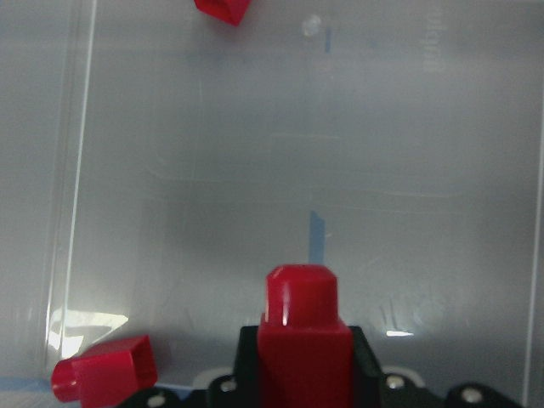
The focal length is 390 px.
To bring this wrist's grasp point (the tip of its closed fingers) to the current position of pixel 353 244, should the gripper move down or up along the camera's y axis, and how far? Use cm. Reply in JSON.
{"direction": "up", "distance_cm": 3.2}

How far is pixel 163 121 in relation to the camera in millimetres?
266

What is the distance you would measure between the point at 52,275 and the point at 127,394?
99mm

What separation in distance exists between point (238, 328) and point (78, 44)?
0.732 feet

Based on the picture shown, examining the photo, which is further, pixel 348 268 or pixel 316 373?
pixel 348 268

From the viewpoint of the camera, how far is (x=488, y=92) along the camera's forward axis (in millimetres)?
255

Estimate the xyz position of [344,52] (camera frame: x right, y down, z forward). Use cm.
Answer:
(4.6, -10.1, 26.2)

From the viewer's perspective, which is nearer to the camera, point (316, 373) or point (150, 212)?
point (316, 373)

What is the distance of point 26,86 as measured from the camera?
27.3cm

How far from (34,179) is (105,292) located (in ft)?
0.303

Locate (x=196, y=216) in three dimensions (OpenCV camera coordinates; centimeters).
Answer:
(-5.3, 0.8, 26.2)

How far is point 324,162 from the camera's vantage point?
25.9cm

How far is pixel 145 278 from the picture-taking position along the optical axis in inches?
10.33

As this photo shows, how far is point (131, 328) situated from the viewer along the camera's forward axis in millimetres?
262

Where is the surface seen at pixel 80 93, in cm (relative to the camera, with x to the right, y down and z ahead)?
(-13.4, -7.5, 27.0)

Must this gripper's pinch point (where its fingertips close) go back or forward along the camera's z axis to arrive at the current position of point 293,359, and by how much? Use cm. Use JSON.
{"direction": "back", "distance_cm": 2.8}

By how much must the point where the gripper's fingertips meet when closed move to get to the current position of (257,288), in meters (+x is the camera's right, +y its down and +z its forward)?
(-0.023, -0.003, 0.098)

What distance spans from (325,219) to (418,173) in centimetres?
6.7

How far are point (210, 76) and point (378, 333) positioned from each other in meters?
0.203

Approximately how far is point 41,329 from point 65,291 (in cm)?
3.1

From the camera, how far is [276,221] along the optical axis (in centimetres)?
25.9

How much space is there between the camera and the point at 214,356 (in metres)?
0.258

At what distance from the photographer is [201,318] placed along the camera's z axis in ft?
0.851

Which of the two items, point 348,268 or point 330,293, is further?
point 348,268

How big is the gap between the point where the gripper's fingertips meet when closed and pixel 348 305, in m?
0.101
